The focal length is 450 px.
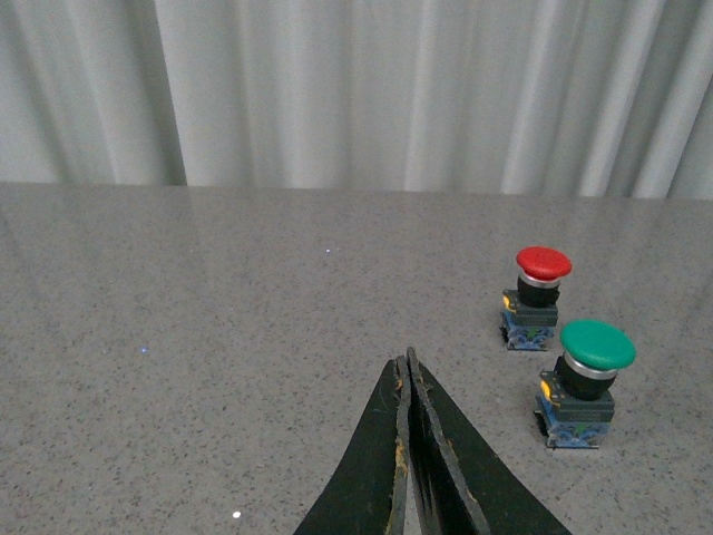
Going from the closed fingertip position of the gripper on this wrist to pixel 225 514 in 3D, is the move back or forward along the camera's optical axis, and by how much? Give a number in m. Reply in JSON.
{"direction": "forward", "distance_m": 0.132}

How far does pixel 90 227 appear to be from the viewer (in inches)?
21.08

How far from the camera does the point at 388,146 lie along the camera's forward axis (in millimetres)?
630

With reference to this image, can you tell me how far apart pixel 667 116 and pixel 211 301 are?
0.614 meters

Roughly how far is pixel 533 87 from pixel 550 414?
45.4 centimetres

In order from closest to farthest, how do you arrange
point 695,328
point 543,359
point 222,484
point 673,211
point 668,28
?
point 222,484
point 543,359
point 695,328
point 668,28
point 673,211

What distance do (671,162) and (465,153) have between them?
0.916 ft

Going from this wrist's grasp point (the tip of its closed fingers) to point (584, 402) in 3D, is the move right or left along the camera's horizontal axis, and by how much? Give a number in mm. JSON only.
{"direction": "right", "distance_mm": 121}

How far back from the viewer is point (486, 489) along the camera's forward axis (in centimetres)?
6.4

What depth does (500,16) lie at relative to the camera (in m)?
0.544

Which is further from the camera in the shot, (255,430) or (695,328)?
(695,328)

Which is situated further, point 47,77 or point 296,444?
point 47,77

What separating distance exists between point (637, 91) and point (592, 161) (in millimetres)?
98

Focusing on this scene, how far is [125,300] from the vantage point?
15.89 inches

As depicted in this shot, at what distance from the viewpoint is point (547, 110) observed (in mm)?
587

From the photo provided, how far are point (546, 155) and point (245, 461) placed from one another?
1.852 ft

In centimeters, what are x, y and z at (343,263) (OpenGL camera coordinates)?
(-1.3, 1.1, -46.5)

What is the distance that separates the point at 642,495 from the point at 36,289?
50.7cm

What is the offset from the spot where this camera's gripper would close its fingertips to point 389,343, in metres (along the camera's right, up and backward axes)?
(0.017, -0.034, -0.252)

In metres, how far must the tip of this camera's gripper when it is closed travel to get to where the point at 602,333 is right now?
0.194

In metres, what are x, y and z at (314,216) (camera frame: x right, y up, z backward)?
(-0.053, 0.073, -0.568)

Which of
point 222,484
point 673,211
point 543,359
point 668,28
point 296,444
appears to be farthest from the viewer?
point 673,211

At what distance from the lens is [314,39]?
1.821 feet

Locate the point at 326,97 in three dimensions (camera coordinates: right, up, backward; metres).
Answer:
(-0.039, 0.237, -0.596)

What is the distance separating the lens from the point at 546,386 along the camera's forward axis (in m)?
0.264

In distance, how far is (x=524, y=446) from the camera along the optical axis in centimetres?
27.3
